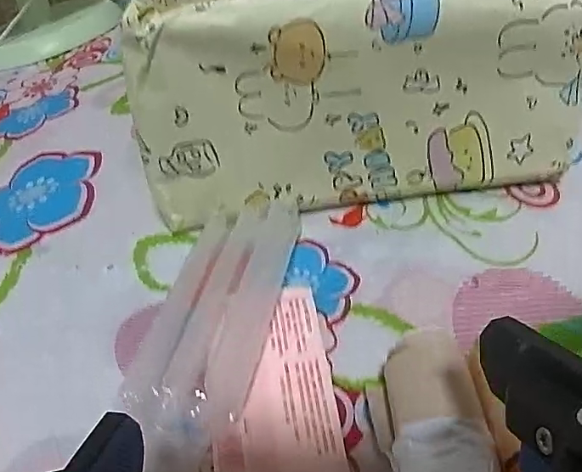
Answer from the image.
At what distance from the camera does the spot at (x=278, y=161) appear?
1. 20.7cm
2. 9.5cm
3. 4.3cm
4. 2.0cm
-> 1. 20.7cm
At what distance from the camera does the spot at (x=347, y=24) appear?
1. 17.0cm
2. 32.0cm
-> 1. 17.0cm
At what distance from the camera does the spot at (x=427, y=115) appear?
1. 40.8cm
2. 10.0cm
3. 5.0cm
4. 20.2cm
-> 4. 20.2cm
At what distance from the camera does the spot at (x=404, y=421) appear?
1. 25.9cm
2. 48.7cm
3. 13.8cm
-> 3. 13.8cm
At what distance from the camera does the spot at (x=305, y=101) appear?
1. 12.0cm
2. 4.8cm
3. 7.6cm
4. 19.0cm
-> 4. 19.0cm
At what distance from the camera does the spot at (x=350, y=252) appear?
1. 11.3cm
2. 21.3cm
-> 2. 21.3cm
